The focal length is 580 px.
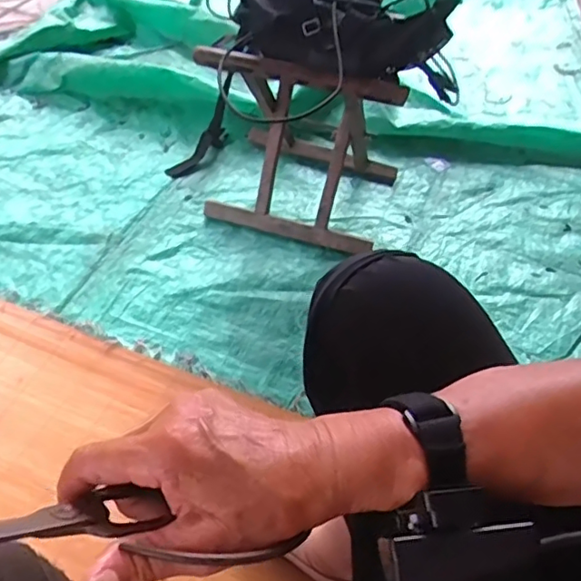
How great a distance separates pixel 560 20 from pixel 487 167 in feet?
2.542

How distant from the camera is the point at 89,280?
3.078 ft

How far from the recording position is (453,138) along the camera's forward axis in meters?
1.217

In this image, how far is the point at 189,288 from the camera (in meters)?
0.938

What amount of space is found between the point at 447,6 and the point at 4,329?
0.773 meters

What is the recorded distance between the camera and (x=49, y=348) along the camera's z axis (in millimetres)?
844

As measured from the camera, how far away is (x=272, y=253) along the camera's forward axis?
1.001 meters

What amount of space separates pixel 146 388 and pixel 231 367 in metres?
0.122

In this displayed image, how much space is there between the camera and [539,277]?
1011 millimetres

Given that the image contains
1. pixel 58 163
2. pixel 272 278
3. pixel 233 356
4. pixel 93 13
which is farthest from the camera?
pixel 93 13

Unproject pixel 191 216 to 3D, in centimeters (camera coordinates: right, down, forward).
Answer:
(-17.9, -13.3, 105.3)

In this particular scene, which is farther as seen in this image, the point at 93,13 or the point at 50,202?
the point at 93,13

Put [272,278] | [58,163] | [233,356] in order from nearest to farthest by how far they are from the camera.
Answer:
1. [233,356]
2. [272,278]
3. [58,163]

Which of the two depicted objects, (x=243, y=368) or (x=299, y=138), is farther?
(x=299, y=138)

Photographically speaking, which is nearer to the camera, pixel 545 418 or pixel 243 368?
pixel 545 418

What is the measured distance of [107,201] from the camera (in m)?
1.063

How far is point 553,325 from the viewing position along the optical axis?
94.3 centimetres

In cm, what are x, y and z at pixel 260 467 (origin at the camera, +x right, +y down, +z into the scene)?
(-1.4, 7.9, 26.2)

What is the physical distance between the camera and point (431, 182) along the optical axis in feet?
3.752

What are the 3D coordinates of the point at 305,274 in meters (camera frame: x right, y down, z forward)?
(0.025, -0.027, 0.977)

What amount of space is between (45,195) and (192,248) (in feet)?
0.974

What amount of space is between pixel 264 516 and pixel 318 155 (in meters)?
1.006

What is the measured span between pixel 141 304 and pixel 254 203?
0.906 ft
